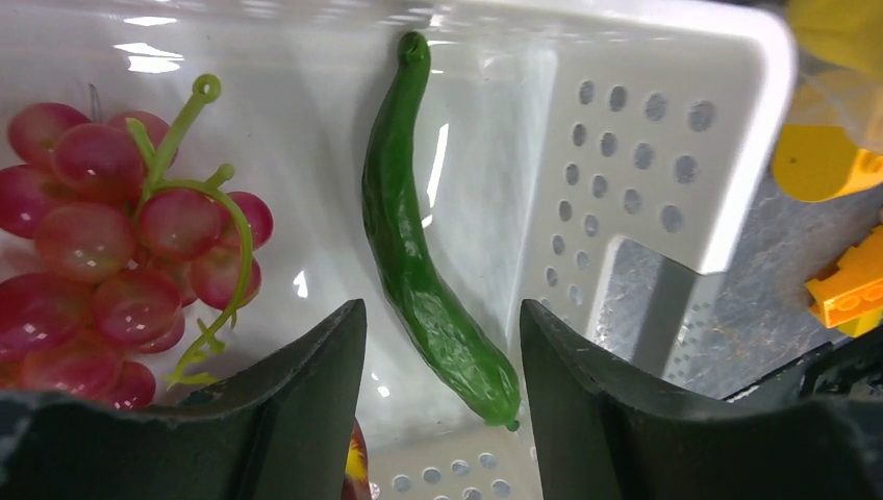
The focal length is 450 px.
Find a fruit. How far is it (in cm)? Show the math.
Location: (44, 120)
Edges: (20, 156), (64, 104)
Size in the image = sqrt((64 - 20)^2 + (156 - 104)^2) = 68 px
True size: about 1.7 cm
Distance from the camera = focal length * true size / size in the image = 450 * 1.7 / 68 = 11.2 cm
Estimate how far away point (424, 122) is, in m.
0.161
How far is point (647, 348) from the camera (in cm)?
14.6
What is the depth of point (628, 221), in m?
0.144
